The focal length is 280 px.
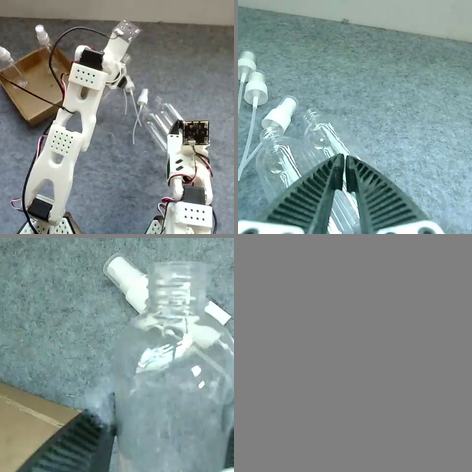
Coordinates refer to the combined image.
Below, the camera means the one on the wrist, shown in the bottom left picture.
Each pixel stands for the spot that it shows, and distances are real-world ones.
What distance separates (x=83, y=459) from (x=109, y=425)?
0.059ft

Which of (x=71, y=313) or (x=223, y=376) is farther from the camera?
(x=71, y=313)

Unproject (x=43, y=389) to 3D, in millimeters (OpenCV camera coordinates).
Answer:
(-54, 26, 215)

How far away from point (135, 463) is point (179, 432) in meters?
0.021

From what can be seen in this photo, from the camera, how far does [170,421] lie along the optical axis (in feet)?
0.307

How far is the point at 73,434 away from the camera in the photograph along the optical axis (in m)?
0.098

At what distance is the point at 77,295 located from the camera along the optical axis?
206 mm

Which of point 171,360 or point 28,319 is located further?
point 28,319

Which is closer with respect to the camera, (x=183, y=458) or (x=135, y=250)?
(x=183, y=458)

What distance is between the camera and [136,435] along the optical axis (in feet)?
0.323

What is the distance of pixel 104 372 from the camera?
203 millimetres

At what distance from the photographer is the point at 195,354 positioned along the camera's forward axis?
3.47 inches

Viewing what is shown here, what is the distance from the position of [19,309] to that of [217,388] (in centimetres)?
17.1

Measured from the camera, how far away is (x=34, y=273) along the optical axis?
21.4 cm

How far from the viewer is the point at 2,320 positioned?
222 millimetres

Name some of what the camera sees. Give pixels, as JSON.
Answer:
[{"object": "clear bottle", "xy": [170, 389]}]

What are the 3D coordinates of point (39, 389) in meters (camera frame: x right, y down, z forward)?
(-0.058, 0.026, 0.216)

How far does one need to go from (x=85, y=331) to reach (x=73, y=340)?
0.011 metres
